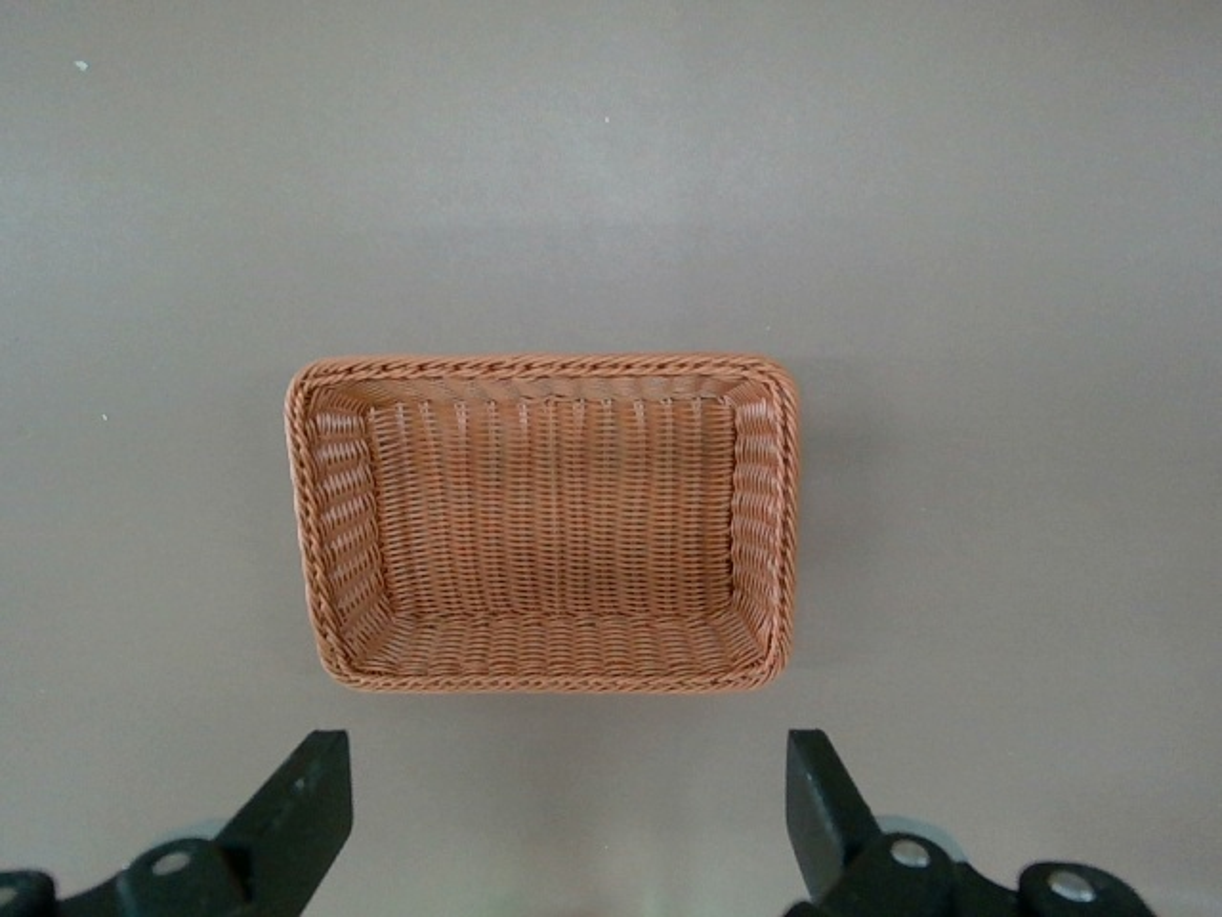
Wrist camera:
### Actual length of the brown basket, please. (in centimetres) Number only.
33.7

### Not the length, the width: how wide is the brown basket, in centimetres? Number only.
23.5

